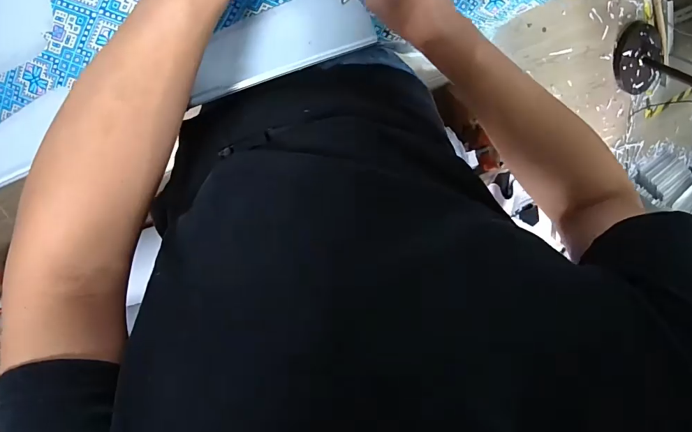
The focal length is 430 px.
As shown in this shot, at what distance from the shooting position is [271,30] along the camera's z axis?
39.3 centimetres

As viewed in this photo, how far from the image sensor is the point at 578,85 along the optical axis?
156.0 centimetres

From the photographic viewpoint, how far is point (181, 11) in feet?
0.74

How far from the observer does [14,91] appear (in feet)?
1.16

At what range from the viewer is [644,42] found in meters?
1.45

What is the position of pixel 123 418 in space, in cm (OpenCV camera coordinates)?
(-10.2, 10.3, 17.1)

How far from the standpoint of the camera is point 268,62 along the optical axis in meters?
0.41

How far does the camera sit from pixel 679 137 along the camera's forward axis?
1.90 m

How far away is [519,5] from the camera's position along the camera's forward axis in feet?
1.45

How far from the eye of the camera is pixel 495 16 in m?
0.45

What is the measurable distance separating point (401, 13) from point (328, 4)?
0.09 metres

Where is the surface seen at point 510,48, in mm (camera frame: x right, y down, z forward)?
(605, -577, 1379)

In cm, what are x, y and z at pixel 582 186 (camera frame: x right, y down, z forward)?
(22.0, -1.9, 35.6)
